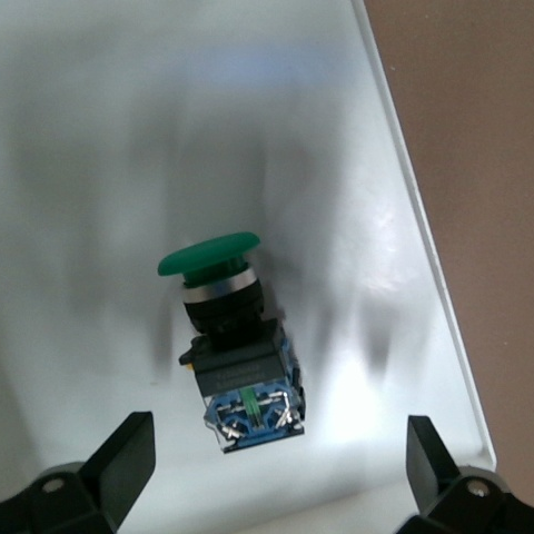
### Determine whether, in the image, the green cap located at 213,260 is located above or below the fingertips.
above

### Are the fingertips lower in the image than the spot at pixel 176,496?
no

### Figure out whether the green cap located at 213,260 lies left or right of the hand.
left

